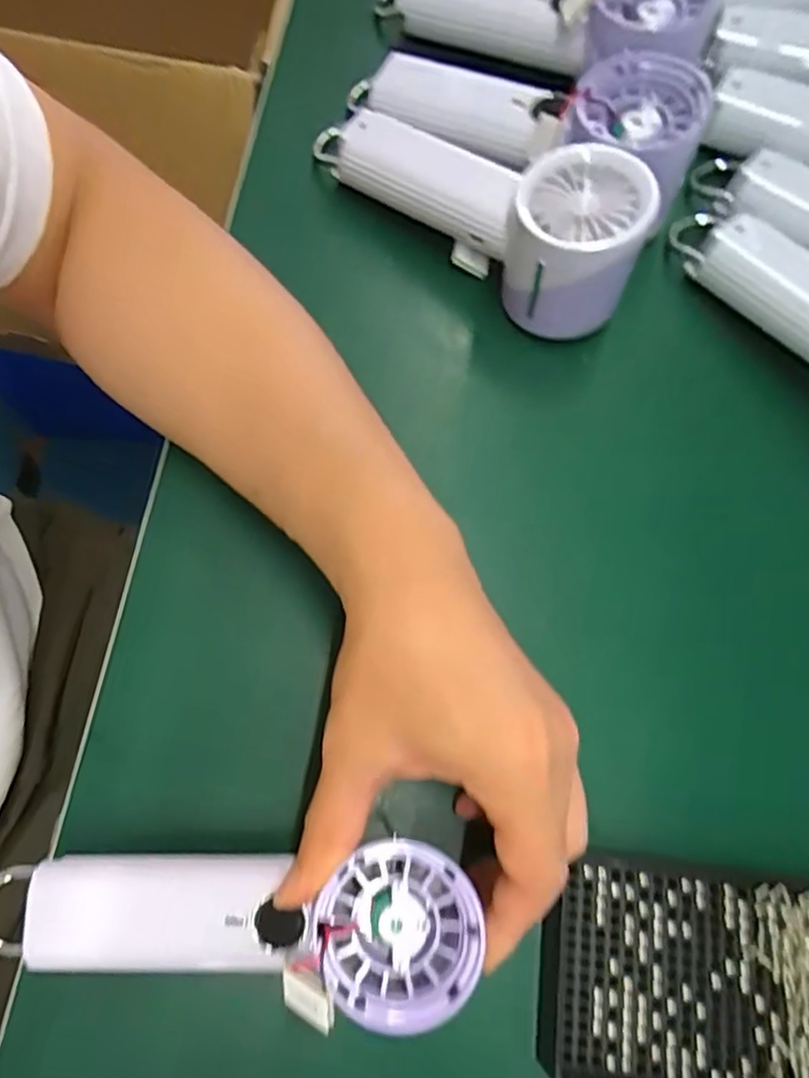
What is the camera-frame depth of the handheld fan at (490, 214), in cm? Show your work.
Edge pixels: (313, 151), (660, 203)
Real size parallel to the image plane ≈ 18.2 cm
Size in pixels = sqrt((660 - 313)^2 + (203 - 151)^2) = 351 px
Focal length ≈ 630 px
Depth = focal length * real size / size in pixels = 630 * 18.2 / 351 = 32.7 cm
